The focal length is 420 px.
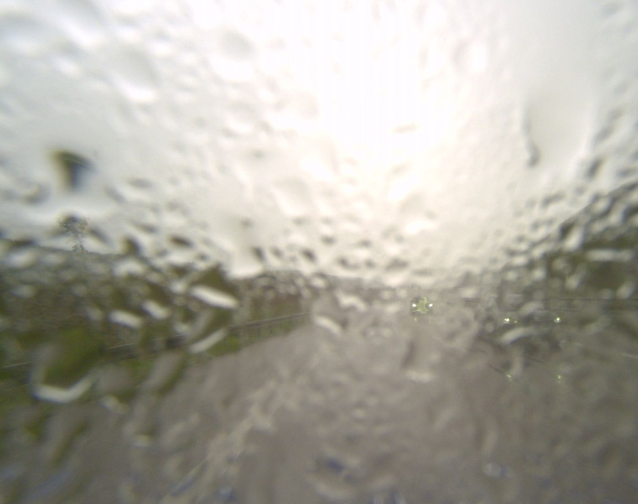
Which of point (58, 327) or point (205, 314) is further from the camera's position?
point (205, 314)

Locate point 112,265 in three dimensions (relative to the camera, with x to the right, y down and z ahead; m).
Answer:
(-15.23, 1.32, 33.42)

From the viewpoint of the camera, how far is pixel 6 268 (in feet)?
230

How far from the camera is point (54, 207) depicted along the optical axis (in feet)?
55.5

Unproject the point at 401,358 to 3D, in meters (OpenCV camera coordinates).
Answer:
(2.24, 2.88, 10.69)

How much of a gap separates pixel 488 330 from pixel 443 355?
3852 mm

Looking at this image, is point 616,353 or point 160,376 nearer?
point 160,376

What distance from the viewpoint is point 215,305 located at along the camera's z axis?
86.7 ft

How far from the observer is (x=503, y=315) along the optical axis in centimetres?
1387

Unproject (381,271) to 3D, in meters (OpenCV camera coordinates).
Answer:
(0.51, 0.17, 3.24)

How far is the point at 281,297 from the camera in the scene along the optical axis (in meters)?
44.9

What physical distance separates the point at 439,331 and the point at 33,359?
14586 mm

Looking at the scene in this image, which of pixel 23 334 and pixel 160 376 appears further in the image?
pixel 23 334

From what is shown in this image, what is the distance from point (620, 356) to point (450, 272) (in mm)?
9692

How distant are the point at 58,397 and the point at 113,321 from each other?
740 cm

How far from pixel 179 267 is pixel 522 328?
122 feet

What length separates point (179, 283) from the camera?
1085 inches

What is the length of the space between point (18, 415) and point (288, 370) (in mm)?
4954

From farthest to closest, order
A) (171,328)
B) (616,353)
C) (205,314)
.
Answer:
(205,314) → (171,328) → (616,353)

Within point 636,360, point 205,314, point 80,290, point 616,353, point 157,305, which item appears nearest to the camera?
point 636,360

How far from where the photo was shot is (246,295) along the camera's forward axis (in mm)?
35261

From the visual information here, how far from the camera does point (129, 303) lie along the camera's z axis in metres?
19.1

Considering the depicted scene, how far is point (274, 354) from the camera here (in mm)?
12956
